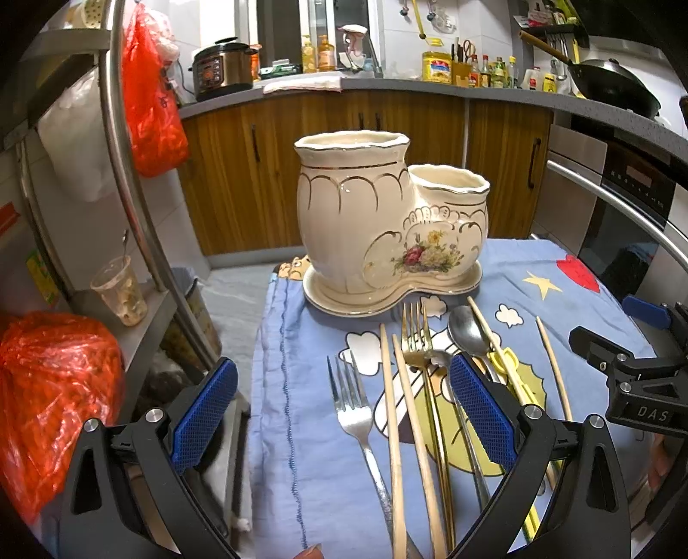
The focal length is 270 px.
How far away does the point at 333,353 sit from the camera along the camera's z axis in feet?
0.695

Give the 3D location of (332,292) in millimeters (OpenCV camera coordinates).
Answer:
(-10, 7, 228)

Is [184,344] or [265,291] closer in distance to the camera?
[184,344]

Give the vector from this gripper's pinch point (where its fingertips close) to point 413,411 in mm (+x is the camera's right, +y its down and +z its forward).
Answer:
(47, 53, 33)

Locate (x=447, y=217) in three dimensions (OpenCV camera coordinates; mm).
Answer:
(81, -52, 193)

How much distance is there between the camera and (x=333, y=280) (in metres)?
0.214

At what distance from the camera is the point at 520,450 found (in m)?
0.051

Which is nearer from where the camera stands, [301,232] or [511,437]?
[511,437]

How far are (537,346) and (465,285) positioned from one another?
3.78 inches

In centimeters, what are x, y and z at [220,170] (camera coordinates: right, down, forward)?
(-49.2, -45.1, 90.3)

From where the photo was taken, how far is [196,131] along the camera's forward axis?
78.2cm

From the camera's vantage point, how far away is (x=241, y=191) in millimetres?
970

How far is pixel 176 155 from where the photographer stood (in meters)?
0.649

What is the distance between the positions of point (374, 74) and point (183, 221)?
1.161 m

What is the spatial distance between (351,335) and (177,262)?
38.38 inches

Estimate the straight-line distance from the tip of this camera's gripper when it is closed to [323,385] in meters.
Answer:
0.071

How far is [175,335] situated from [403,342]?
25.34 inches

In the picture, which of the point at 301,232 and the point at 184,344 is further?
the point at 184,344

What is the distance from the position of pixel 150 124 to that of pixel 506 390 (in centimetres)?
91.7

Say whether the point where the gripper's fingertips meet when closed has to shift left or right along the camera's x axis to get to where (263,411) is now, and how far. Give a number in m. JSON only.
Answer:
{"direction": "left", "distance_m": 0.058}

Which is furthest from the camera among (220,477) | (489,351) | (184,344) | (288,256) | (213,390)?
(288,256)

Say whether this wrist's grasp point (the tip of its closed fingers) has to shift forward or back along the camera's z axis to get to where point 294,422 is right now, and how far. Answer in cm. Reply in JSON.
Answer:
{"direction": "forward", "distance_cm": 3.1}

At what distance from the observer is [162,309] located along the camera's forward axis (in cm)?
33.8

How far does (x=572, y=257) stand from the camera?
30.1 centimetres

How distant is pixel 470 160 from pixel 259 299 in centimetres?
102.5

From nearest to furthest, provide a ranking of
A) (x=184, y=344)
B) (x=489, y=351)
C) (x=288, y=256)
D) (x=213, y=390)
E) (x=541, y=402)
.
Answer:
1. (x=213, y=390)
2. (x=541, y=402)
3. (x=489, y=351)
4. (x=184, y=344)
5. (x=288, y=256)

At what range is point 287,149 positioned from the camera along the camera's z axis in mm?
886
